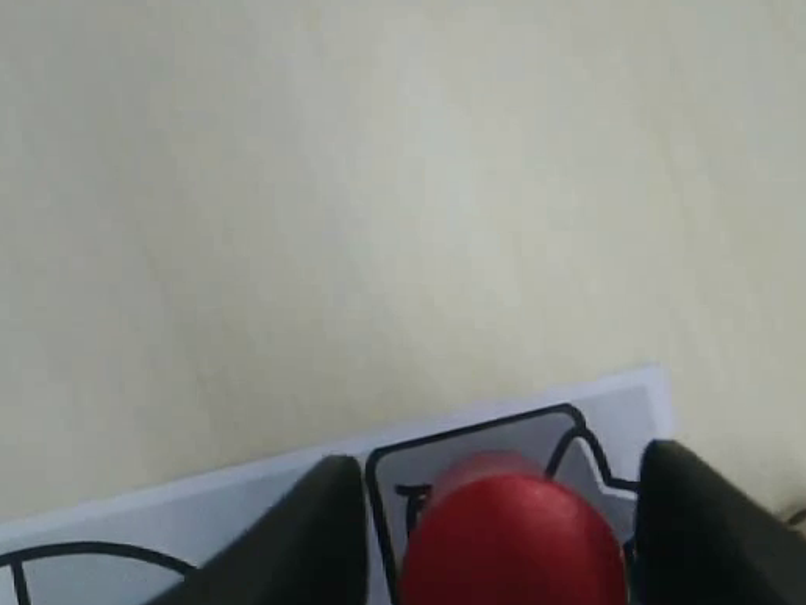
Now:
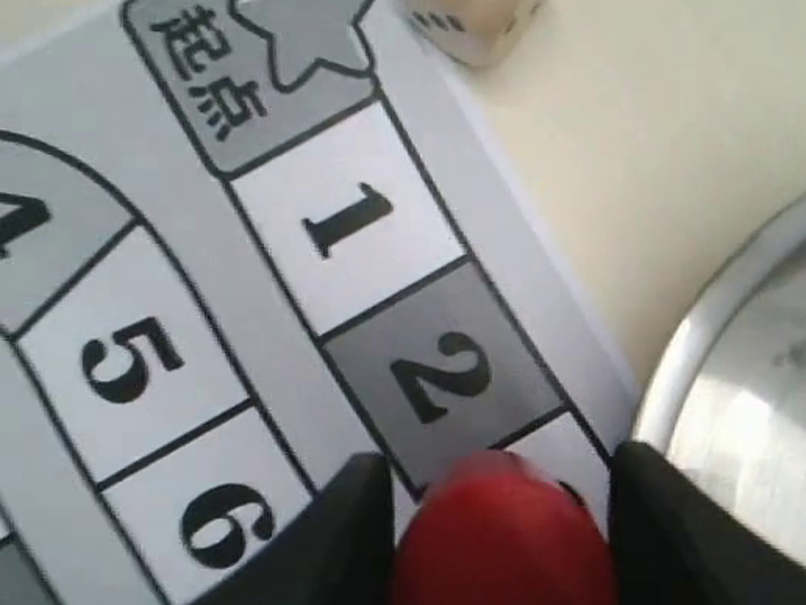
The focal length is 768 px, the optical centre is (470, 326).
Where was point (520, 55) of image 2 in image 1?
out of view
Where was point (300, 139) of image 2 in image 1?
out of view
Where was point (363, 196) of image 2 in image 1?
out of view
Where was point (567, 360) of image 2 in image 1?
out of view
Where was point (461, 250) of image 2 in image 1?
out of view
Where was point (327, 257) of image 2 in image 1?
out of view
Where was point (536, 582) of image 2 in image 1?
moved
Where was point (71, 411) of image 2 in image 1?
out of view
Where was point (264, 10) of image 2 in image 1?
hidden
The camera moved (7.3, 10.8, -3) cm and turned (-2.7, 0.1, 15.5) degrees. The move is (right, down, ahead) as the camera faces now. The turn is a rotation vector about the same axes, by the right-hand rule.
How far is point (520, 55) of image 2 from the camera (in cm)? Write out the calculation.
Match in image 1: out of view, so can't triangulate
Depth ≈ 20.0 cm
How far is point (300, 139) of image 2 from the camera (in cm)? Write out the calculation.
Match in image 1: out of view, so can't triangulate
Depth ≈ 19.8 cm
